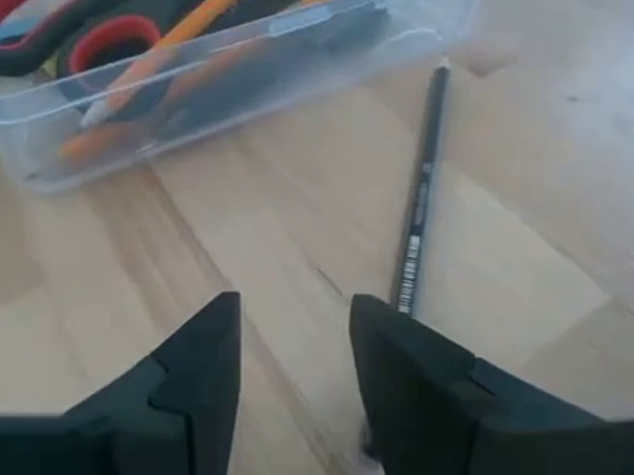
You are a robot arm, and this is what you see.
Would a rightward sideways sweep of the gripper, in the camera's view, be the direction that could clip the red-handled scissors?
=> no
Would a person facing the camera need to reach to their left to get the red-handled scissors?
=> no
